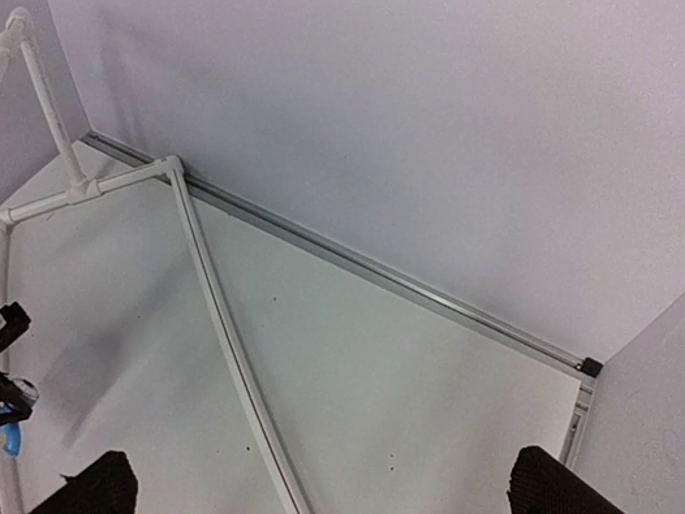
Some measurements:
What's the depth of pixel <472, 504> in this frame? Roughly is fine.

Depth: 487 mm.

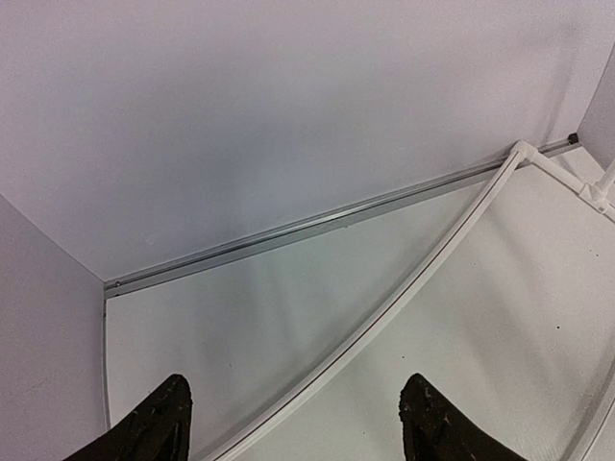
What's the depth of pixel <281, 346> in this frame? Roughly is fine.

Depth: 460 mm.

